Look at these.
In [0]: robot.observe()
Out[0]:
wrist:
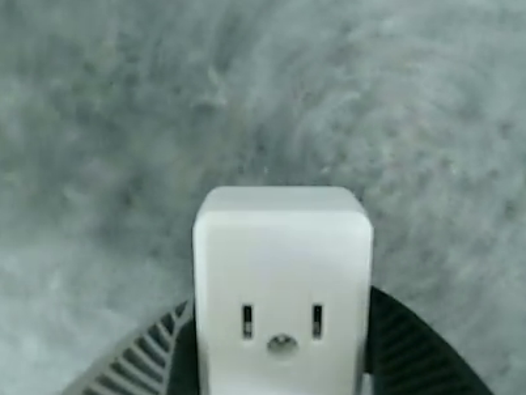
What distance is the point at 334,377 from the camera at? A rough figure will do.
It's roughly 10 cm from the lens.
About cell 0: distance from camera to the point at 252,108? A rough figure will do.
I'd say 10 cm.
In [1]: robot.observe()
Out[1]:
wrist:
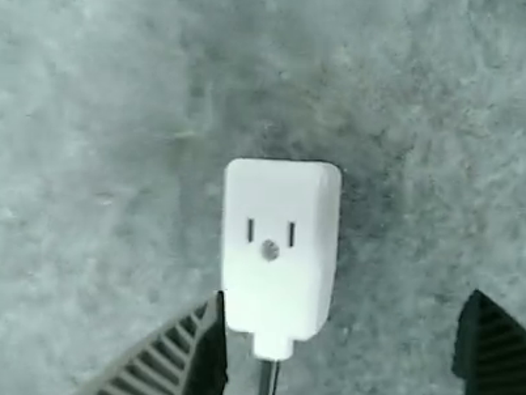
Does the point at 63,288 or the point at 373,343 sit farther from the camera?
The point at 63,288.
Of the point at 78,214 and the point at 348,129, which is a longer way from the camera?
I think the point at 78,214.
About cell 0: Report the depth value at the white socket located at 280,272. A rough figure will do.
It's roughly 10 cm from the lens.
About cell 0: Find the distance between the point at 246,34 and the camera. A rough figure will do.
I'd say 10 cm.
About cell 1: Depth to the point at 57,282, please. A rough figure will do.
20 cm or so.
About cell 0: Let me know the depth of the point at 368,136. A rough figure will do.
Roughly 11 cm.
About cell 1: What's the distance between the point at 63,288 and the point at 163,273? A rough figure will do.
Approximately 4 cm.
